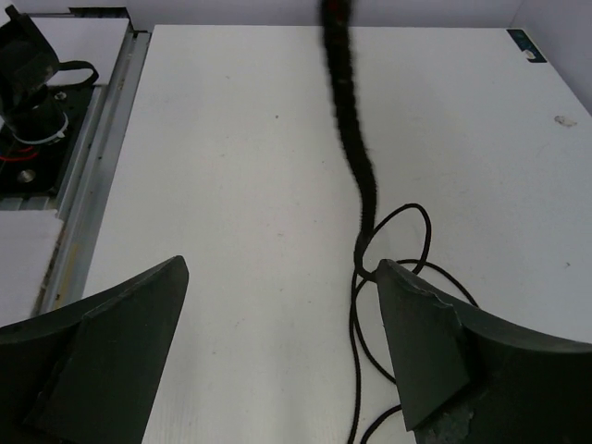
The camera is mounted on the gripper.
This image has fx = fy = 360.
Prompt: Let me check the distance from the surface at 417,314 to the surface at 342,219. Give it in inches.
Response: Around 12.8 in.

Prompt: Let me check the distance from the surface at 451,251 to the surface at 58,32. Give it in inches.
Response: Around 28.2 in.

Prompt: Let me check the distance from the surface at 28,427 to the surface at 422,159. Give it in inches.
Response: Around 19.4 in.

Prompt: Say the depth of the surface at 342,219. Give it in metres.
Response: Maybe 0.429 m.

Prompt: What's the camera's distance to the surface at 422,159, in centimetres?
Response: Roughly 48.8 cm from the viewpoint.

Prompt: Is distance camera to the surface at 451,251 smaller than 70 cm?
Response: yep

